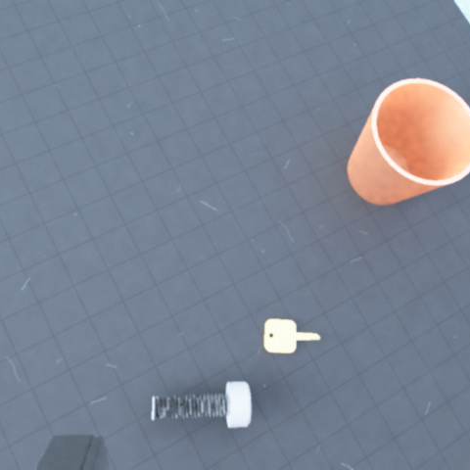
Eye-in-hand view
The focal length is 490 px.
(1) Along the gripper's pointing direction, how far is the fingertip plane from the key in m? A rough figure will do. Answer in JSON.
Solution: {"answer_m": 0.22}
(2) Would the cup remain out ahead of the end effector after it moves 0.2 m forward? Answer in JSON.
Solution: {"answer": true}
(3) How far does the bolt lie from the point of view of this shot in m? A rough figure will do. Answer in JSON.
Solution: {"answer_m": 0.34}
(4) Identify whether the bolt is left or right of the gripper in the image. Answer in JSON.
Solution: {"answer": "left"}
